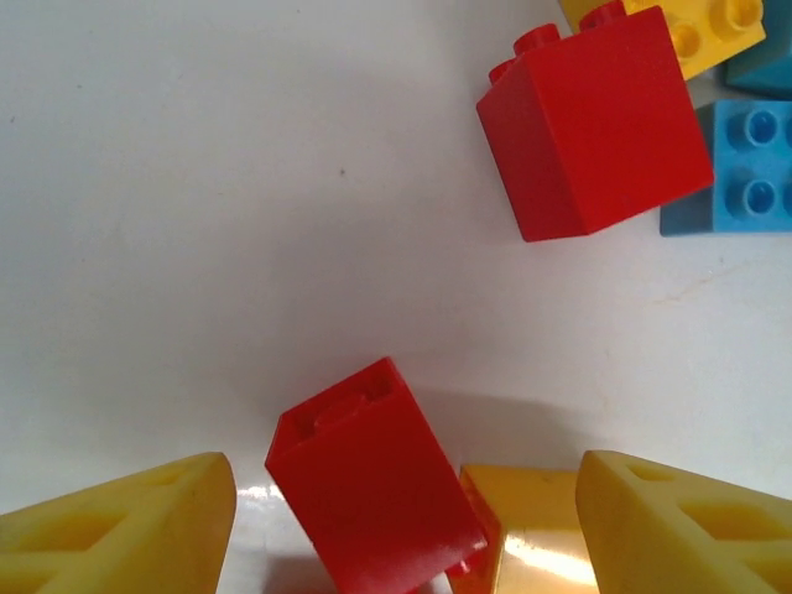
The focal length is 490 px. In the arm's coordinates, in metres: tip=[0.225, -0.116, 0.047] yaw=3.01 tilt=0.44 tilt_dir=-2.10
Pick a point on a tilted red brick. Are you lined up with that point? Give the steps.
Tilted red brick: pixel (373, 483)
Spot straight below the gripper: (403, 473)
Offset right in the picture: about -0.007 m
Offset up in the picture: about -0.002 m
Picture right, in the arm's axes = (cos(yaw), sin(yaw)) = (cos(3.01), sin(3.01)) = (-0.991, 0.131)
Picture up, in the arm's axes = (-sin(yaw), cos(yaw)) = (-0.131, -0.991)
Move = offset right * picture right + offset up * picture up = -0.007 * (-0.991, 0.131) + (-0.002) * (-0.131, -0.991) = (0.007, 0.001) m
New position = tip + move = (0.225, -0.116) + (0.007, 0.001) = (0.232, -0.115) m
Distance to move = sqrt(0.007^2 + 0.001^2) = 0.007 m
Lined up (within 0.02 m)? 0.007 < 0.02, so yes
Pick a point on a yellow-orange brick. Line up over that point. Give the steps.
Yellow-orange brick: pixel (520, 526)
Spot straight below the gripper: (403, 473)
Offset right in the picture: about 0.024 m
Offset up in the picture: about -0.014 m
Picture right, in the arm's axes = (cos(yaw), sin(yaw)) = (cos(3.01), sin(3.01)) = (-0.991, 0.131)
Picture up, in the arm's axes = (-sin(yaw), cos(yaw)) = (-0.131, -0.991)
Move = offset right * picture right + offset up * picture up = 0.024 * (-0.991, 0.131) + (-0.014) * (-0.131, -0.991) = (-0.022, 0.017) m
New position = tip + move = (0.225, -0.116) + (-0.022, 0.017) = (0.203, -0.099) m
Distance to move = sqrt((-0.022)^2 + 0.017^2) = 0.028 m
Lined up before the move (within 0.02 m)? 0.028 >= 0.02, so no
